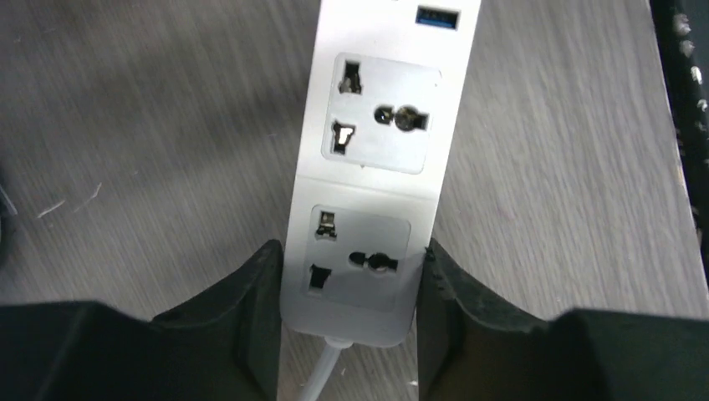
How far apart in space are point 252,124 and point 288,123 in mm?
15

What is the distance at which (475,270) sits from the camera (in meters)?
0.15

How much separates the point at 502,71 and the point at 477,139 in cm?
2.7

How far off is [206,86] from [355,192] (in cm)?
8.8

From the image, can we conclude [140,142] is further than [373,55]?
Yes

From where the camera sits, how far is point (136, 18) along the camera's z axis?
0.490 feet

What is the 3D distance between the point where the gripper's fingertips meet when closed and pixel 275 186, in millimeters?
41

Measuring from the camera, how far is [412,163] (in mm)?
107

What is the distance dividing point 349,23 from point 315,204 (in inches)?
2.09

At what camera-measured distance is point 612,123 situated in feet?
0.46

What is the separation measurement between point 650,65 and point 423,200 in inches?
4.21

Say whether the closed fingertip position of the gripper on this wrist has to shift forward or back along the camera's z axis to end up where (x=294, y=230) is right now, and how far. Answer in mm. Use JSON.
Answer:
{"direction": "back", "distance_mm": 36}

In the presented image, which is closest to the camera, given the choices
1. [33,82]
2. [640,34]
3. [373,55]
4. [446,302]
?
[446,302]

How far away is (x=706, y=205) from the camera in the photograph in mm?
142

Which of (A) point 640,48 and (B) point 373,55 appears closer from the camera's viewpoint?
(B) point 373,55

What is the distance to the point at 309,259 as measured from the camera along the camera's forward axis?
115mm

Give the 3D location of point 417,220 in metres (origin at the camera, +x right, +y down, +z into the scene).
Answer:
(0.019, 0.005, 0.110)

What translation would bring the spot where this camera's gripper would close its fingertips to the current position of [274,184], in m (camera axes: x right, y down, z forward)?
(-0.032, -0.026, 0.007)

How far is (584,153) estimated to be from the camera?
0.14 metres

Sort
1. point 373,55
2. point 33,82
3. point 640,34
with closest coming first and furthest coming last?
point 373,55, point 640,34, point 33,82

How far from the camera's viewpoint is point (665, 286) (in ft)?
0.49

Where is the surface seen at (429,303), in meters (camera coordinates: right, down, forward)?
(0.017, 0.023, 0.081)

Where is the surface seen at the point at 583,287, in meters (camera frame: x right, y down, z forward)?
(0.097, 0.036, 0.151)

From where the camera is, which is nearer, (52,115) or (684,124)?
(684,124)

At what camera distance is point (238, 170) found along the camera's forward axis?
157 mm

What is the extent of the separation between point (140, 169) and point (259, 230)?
0.197 ft

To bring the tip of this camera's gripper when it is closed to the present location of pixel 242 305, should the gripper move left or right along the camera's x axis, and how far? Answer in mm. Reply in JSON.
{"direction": "left", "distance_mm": 22}
